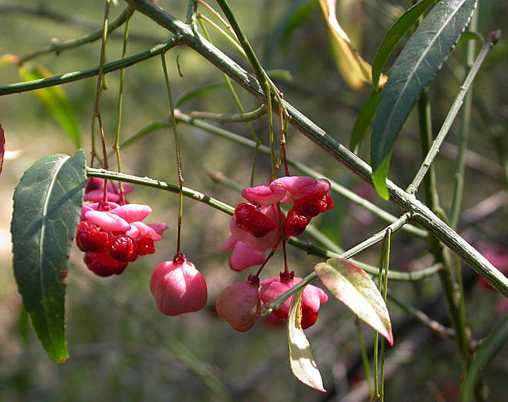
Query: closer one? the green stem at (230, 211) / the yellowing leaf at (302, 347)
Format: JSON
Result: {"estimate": "yellowing leaf"}
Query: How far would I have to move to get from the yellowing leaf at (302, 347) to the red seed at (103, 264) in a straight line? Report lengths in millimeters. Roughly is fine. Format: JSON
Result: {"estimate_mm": 51}
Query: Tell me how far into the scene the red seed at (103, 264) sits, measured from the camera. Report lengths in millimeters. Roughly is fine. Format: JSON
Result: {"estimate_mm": 165}
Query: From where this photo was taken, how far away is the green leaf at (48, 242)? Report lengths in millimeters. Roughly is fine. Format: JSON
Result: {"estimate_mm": 131}
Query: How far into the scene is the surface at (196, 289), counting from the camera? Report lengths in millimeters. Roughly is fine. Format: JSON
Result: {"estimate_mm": 151}
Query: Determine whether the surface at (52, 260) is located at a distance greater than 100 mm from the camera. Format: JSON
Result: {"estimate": true}
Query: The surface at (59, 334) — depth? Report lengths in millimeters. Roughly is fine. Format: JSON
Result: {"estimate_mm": 134}
